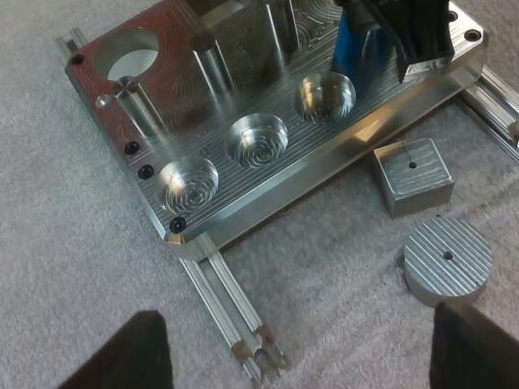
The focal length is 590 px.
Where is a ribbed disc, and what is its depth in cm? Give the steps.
Location: (448, 256)
Edges: (405, 263), (491, 259)
Apparent size = √((491 - 405)² + (263 - 259)²) = 86 px
Actual size ≈ 4.8 cm
Distance from the camera = focal length · actual size / apparent size = 590 · 4.8 / 86 = 32.9 cm
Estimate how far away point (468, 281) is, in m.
0.336
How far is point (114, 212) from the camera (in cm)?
43.1
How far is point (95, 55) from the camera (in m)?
0.435
